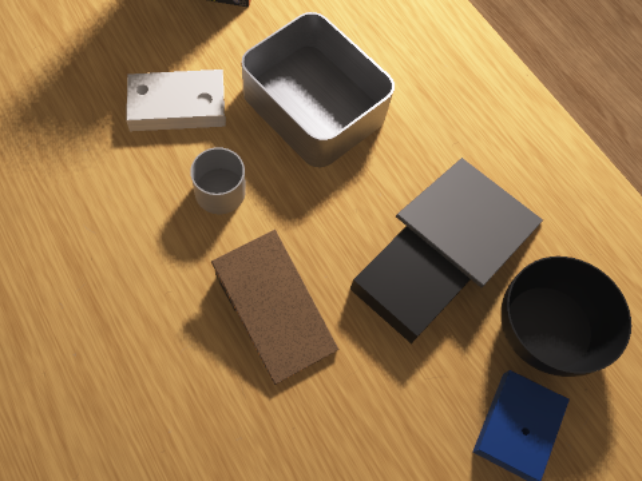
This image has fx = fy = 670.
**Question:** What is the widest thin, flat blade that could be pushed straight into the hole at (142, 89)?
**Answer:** 1 centimeter

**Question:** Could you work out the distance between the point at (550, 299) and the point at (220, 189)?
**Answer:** 26 centimeters

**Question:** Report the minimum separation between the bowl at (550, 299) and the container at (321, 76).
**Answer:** 16 centimeters

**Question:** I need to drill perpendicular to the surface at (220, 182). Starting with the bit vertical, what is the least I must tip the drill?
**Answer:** 0 degrees

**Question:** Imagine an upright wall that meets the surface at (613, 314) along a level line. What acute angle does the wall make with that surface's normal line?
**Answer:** 79 degrees

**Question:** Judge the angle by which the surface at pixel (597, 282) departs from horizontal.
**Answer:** 83 degrees

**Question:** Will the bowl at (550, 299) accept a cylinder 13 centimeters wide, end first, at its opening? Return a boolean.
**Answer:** False

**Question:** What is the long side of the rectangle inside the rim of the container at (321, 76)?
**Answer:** 10 centimeters

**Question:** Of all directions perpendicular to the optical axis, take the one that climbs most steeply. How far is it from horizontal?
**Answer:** 24 degrees

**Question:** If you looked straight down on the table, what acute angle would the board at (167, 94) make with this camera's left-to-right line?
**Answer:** 5 degrees

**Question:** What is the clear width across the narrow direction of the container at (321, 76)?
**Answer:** 8 centimeters

